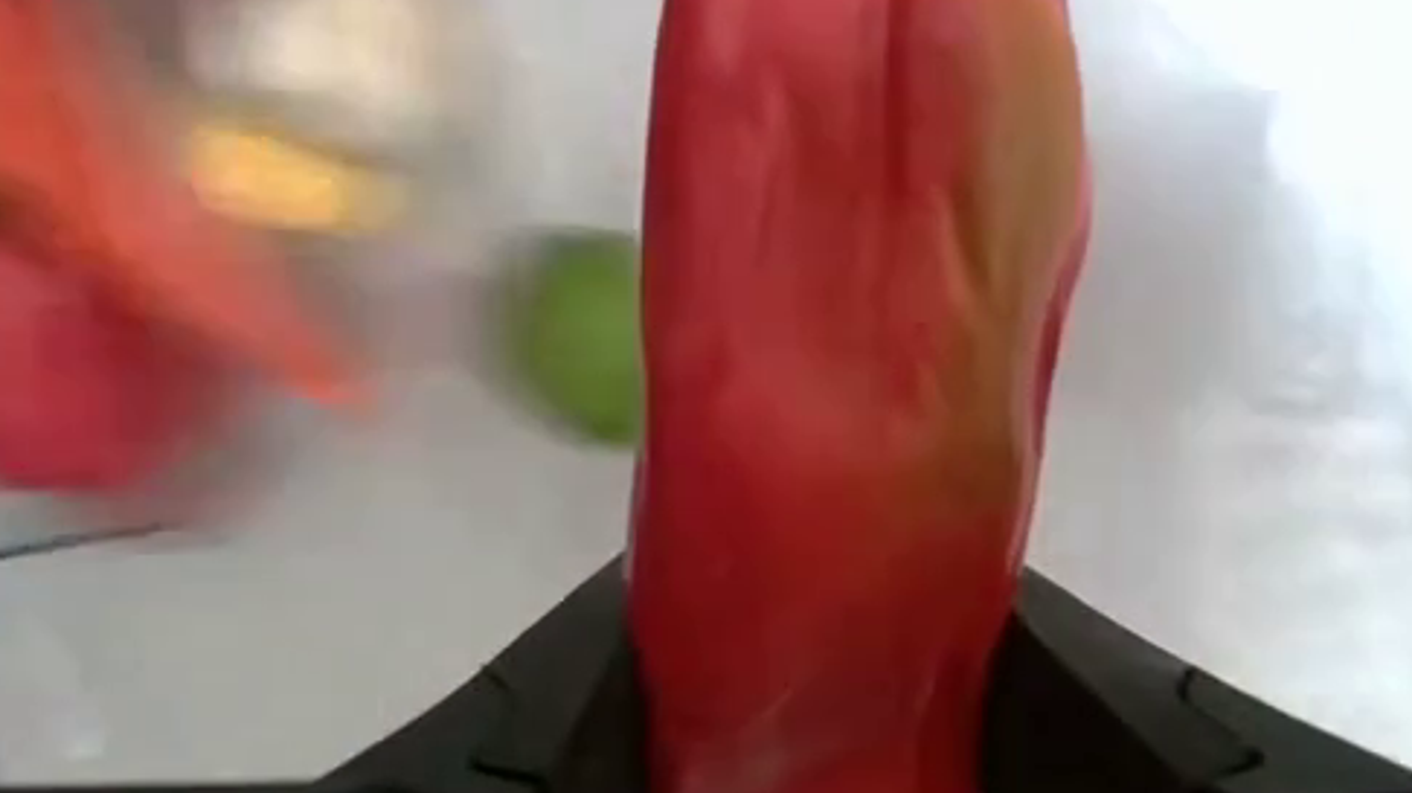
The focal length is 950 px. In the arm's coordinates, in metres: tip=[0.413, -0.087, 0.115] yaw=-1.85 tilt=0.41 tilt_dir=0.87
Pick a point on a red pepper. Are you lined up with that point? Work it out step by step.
Red pepper: pixel (835, 747)
Where the gripper would land: (802, 593)
Gap right in the picture: about 0.011 m
Gap up in the picture: about -0.003 m
Picture right, in the arm's axes = (cos(yaw), sin(yaw)) = (cos(-1.85), sin(-1.85)) = (-0.276, -0.961)
Picture up, in the arm's axes = (-sin(yaw), cos(yaw)) = (0.961, -0.276)
Move = gap right * picture right + gap up * picture up = 0.011 * (-0.276, -0.961) + (-0.003) * (0.961, -0.276) = (-0.006, -0.010) m
Target = tip + move = (0.413, -0.087) + (-0.006, -0.010) = (0.407, -0.097) m
Distance to move = sqrt((-0.006)^2 + (-0.010)^2) = 0.012 m
Lined up (within 0.02 m)? 0.012 < 0.02, so yes
